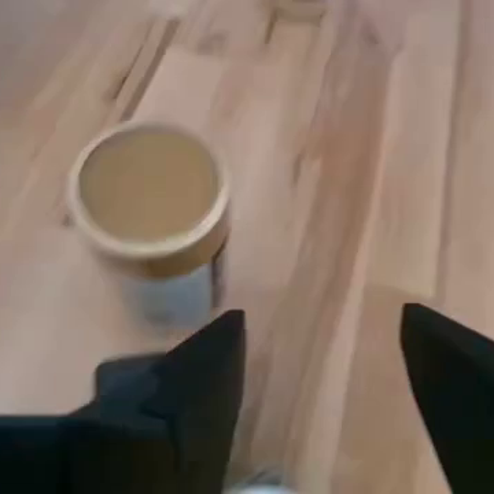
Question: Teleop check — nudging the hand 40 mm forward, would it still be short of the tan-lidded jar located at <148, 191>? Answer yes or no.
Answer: yes

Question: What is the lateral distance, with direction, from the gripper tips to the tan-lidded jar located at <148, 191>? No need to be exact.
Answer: 6 cm to the left.

